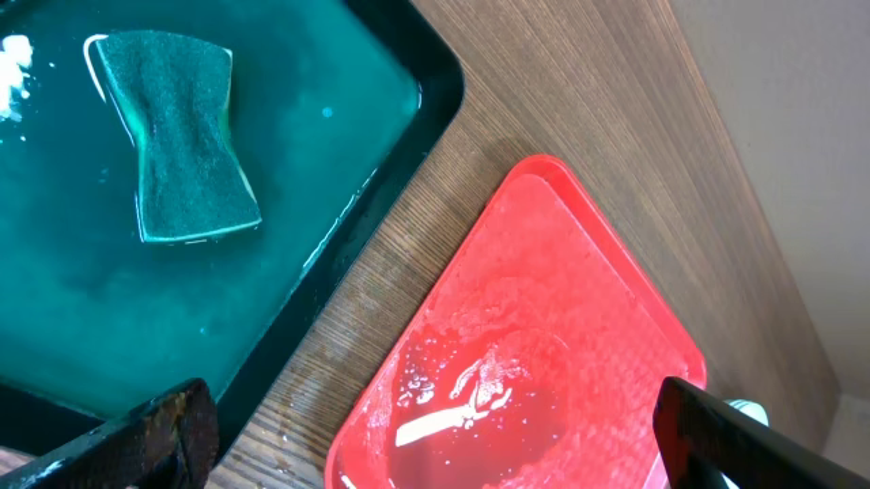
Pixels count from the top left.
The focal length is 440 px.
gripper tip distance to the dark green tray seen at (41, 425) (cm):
19.6
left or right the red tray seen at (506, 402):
right
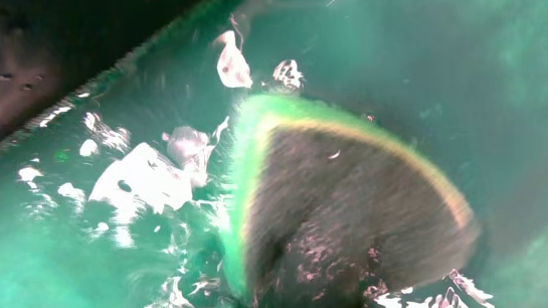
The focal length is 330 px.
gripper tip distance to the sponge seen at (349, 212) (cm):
3.0
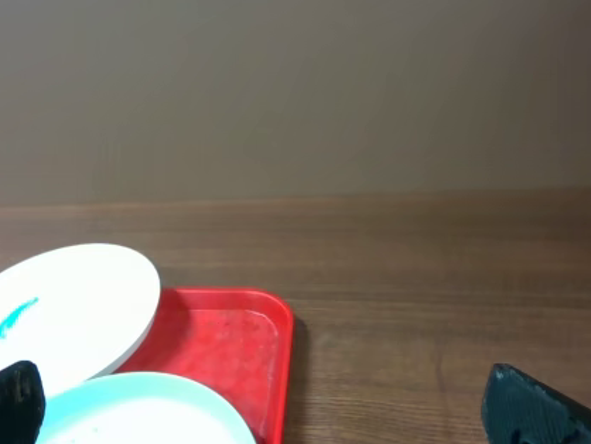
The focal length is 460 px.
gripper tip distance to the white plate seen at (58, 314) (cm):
37.3
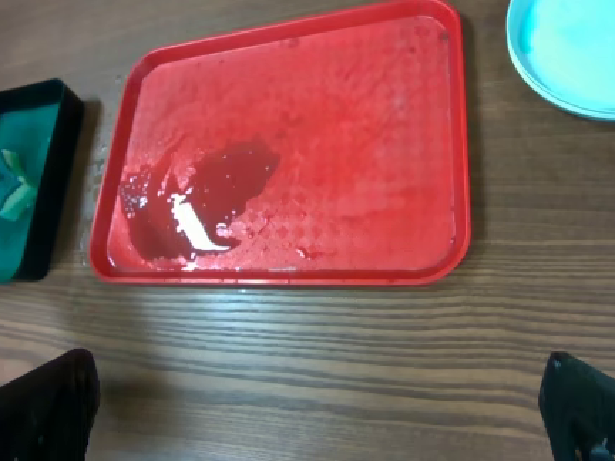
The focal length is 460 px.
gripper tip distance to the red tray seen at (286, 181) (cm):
38.1
